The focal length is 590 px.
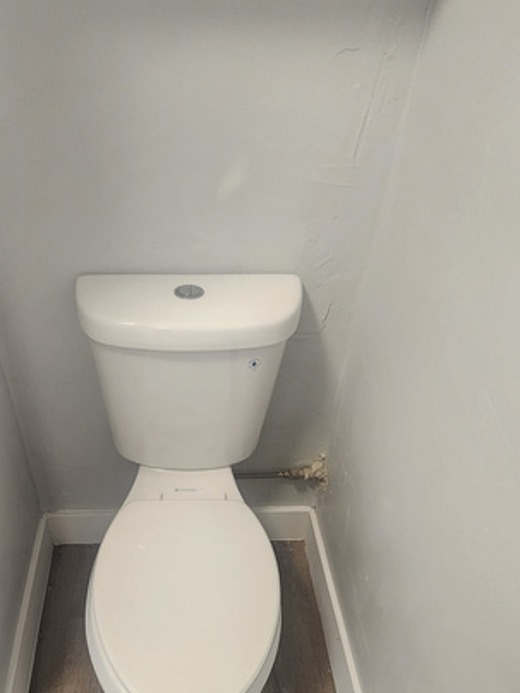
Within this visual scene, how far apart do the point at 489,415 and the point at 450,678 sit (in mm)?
353

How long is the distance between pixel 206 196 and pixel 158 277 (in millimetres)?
154

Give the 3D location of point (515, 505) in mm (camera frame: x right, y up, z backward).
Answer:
(266, -172, -645)

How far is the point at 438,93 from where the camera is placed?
0.89m

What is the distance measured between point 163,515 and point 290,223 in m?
0.56

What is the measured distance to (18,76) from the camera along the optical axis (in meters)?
0.89

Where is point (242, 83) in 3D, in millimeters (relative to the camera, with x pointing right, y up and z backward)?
(-33, 367, -941)

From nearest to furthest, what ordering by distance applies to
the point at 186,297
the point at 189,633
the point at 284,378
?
the point at 189,633 < the point at 186,297 < the point at 284,378

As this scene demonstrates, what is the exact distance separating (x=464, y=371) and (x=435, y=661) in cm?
40

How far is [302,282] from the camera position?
114 centimetres

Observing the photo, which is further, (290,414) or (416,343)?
(290,414)

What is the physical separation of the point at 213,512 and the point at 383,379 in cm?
38

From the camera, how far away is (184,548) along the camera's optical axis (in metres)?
0.99

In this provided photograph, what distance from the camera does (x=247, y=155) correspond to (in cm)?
100

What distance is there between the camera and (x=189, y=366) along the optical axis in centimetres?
101

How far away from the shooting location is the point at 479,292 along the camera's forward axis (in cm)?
75

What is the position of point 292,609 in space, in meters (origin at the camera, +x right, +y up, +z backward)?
(0.08, -0.63, -1.35)

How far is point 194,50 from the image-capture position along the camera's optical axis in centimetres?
91

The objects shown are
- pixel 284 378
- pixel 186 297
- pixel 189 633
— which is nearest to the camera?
pixel 189 633

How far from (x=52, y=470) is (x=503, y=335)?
3.31 ft

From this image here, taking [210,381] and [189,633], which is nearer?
[189,633]

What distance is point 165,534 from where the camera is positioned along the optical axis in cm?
101

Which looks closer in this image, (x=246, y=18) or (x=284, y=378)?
(x=246, y=18)
